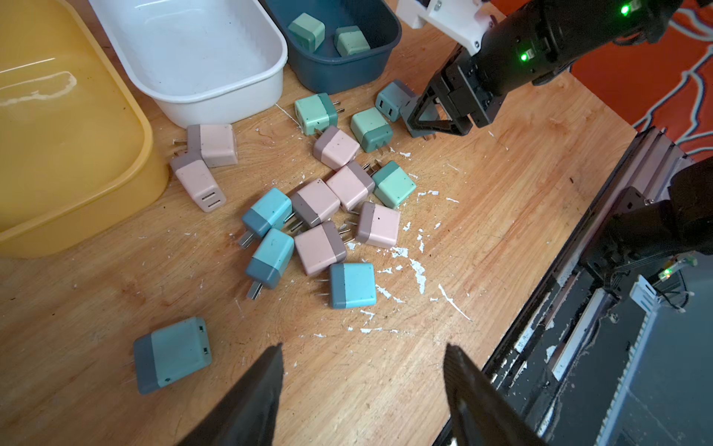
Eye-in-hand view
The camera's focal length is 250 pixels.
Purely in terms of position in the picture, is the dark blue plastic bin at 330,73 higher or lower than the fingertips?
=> Higher
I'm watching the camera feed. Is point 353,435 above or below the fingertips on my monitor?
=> Below
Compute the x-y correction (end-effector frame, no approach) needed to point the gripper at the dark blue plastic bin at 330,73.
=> Left 38 mm / up 96 mm
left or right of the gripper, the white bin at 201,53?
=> Left
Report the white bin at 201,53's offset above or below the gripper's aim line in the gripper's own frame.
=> Up 120 mm
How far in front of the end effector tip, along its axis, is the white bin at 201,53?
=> 337 mm
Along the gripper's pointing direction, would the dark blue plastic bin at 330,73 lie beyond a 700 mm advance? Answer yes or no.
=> No
